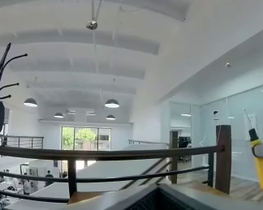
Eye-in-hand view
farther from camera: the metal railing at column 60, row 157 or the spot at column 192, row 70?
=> The spot at column 192, row 70 is further.
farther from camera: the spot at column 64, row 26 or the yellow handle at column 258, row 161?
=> The spot at column 64, row 26 is further.
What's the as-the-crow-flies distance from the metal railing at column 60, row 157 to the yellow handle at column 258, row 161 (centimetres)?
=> Roughly 113.6 centimetres.
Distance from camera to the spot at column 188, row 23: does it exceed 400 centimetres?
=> No.
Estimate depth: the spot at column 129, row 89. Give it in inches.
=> I'd estimate 249.0 inches.
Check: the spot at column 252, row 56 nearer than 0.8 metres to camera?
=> No.
